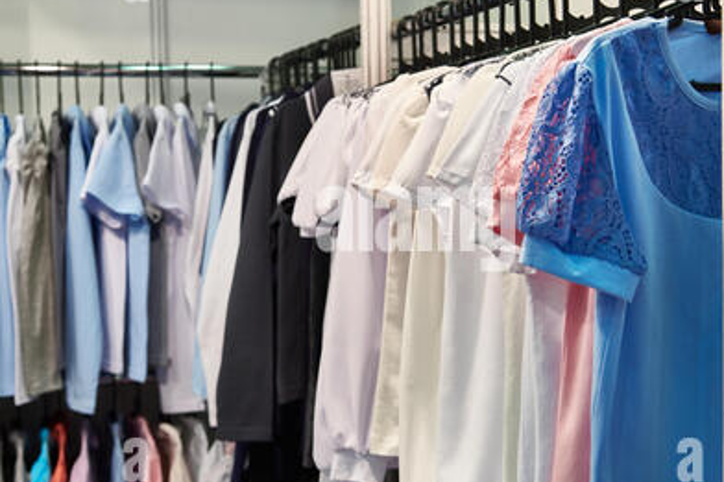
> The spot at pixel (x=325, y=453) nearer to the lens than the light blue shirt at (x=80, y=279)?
Yes
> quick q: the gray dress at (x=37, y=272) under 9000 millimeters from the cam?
Yes
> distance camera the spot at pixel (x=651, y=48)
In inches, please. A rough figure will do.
Approx. 97 inches
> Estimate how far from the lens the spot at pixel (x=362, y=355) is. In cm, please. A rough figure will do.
Approx. 311 centimeters
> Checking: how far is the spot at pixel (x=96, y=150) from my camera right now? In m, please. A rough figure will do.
Approx. 3.90 meters
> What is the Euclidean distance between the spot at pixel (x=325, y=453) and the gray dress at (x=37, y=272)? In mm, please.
Approx. 1054 millimeters
